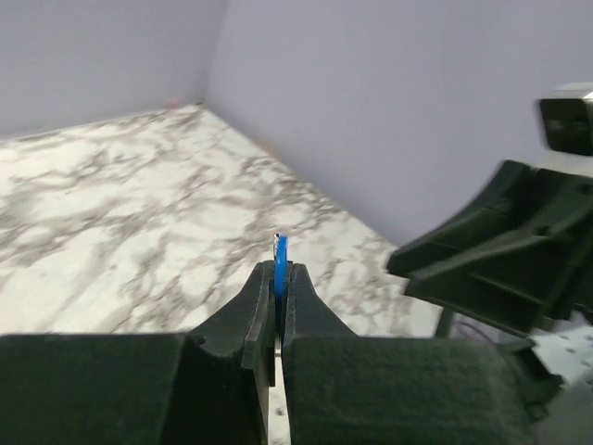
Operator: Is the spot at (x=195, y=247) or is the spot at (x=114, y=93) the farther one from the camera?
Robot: the spot at (x=114, y=93)
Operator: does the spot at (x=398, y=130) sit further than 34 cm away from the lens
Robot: yes
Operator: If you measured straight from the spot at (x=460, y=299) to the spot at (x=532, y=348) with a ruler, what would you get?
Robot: 30.5 cm
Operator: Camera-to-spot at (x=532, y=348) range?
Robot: 43.3 cm
